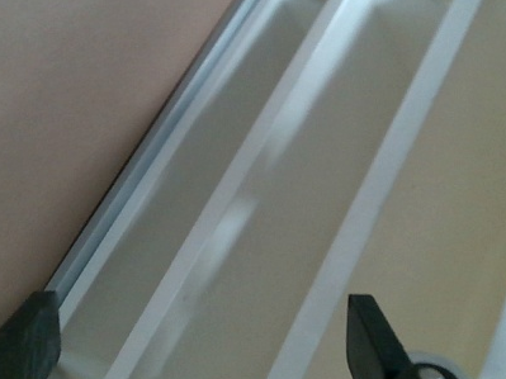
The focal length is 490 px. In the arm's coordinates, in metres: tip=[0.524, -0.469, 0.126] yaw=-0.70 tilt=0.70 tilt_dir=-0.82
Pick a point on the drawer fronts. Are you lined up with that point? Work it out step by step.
Drawer fronts: at (383, 193)
Spot straight below the gripper: (59, 222)
Gap right in the image: about 0.075 m
Gap up in the image: about 0.032 m
Image right, in the arm's axes = (cos(yaw), sin(yaw)) = (cos(-0.70), sin(-0.70)) = (0.765, -0.644)
Image up, in the arm's axes = (-sin(yaw), cos(yaw)) = (0.644, 0.765)
Move = gap right * image right + gap up * image up = 0.075 * (0.765, -0.644) + 0.032 * (0.644, 0.765) = (0.078, -0.024) m
Goal = tip + move = (0.524, -0.469) + (0.078, -0.024) = (0.602, -0.493) m
Distance to move = sqrt(0.078^2 + (-0.024)^2) = 0.082 m
Lined up (within 0.02 m)? 0.082 >= 0.02, so no
